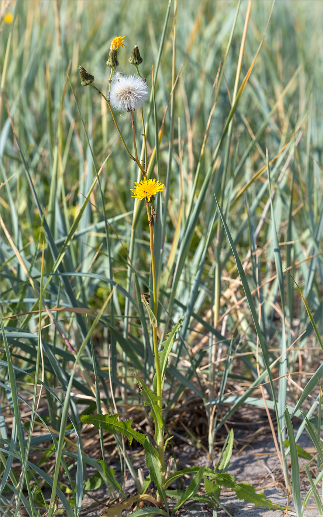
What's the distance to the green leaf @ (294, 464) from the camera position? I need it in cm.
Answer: 60.4 centimetres
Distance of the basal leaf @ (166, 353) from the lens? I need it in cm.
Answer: 64.9 centimetres
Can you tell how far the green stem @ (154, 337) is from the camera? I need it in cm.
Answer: 62.1 centimetres
